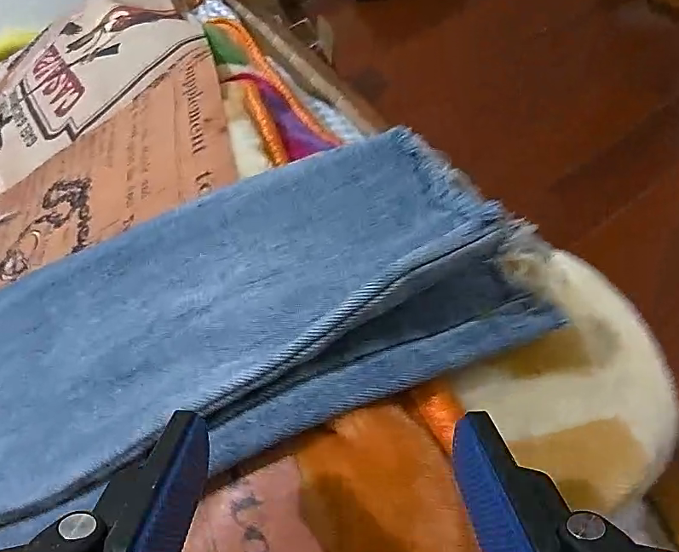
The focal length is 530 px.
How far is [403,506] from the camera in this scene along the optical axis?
0.442ft

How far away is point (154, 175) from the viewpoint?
30.0 cm

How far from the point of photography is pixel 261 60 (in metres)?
0.433

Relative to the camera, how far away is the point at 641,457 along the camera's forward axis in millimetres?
153

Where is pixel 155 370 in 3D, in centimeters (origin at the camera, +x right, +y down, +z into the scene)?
(-6.5, 3.3, 17.7)

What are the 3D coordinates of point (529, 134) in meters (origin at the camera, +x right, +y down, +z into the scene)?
(0.342, -0.257, 0.885)

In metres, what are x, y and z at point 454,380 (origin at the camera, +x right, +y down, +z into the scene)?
(0.038, 0.034, 0.169)

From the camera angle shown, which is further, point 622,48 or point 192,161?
point 622,48

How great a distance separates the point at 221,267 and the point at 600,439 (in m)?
0.154

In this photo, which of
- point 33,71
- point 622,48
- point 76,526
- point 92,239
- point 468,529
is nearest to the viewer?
point 76,526

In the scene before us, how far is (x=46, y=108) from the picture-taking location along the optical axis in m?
0.437

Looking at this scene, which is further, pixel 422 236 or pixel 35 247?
pixel 35 247

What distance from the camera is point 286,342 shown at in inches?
6.61

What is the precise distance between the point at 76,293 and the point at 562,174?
2.585ft

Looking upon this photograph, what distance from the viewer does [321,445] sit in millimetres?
147

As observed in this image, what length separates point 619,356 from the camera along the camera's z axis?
0.187 m

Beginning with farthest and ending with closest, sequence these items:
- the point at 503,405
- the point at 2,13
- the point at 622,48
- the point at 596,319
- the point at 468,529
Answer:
the point at 2,13 → the point at 622,48 → the point at 596,319 → the point at 503,405 → the point at 468,529

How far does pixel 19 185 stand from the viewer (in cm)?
39.9

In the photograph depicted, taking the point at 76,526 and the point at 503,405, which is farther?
the point at 503,405

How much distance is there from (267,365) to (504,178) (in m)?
0.781

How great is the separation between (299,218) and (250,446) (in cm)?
9.4

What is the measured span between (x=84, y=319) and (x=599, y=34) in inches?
44.71

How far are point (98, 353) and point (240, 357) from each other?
0.217 feet
